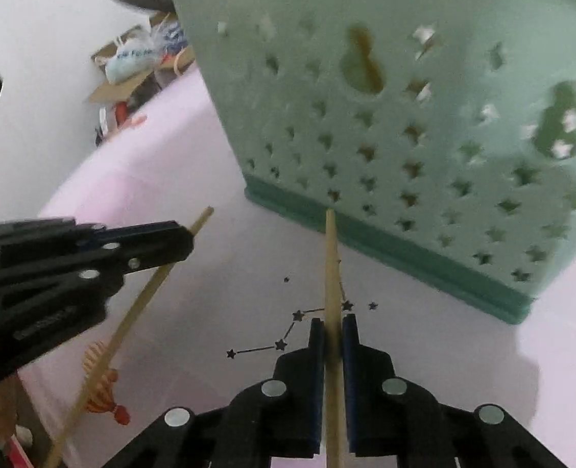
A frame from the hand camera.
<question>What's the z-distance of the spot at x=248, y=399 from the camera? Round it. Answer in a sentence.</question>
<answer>The camera is separated from the spot at x=248, y=399 by 3 inches.</answer>
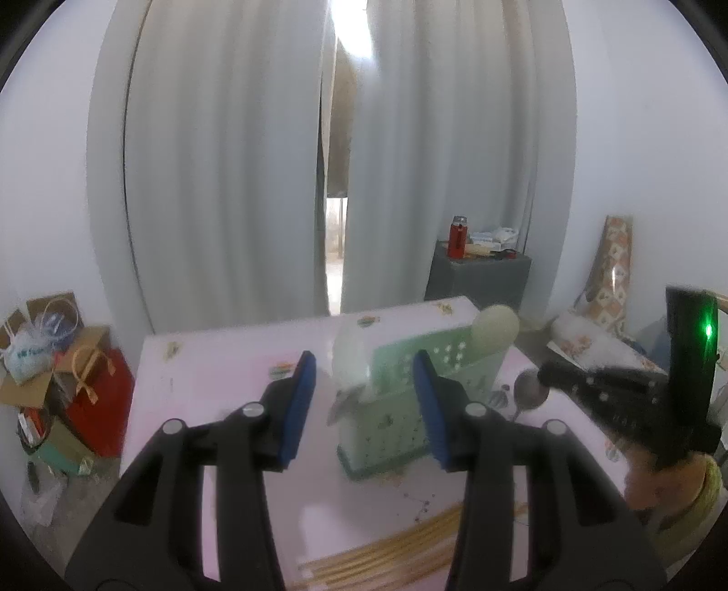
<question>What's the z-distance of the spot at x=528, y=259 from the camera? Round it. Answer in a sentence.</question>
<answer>The camera is separated from the spot at x=528, y=259 by 54 inches.</answer>
